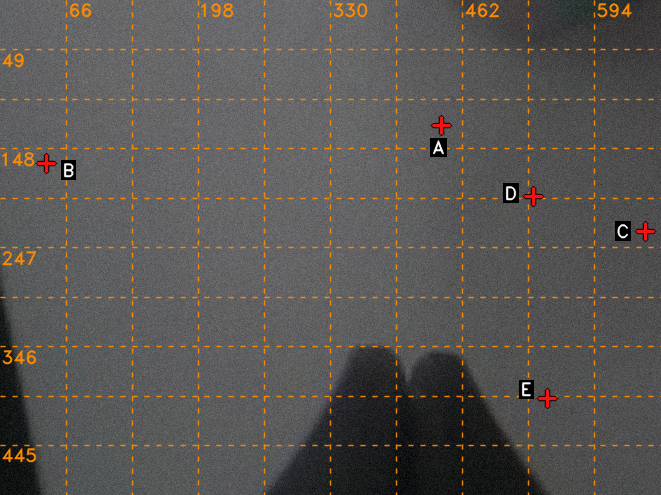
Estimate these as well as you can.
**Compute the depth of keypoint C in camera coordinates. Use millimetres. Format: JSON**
{"value_mm": 253}

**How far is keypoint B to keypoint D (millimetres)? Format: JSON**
{"value_mm": 124}

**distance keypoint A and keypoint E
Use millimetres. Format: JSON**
{"value_mm": 73}

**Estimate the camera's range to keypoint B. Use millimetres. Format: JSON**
{"value_mm": 266}

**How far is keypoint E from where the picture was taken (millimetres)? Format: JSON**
{"value_mm": 255}

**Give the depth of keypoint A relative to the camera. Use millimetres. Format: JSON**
{"value_mm": 257}

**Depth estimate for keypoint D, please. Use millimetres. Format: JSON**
{"value_mm": 255}

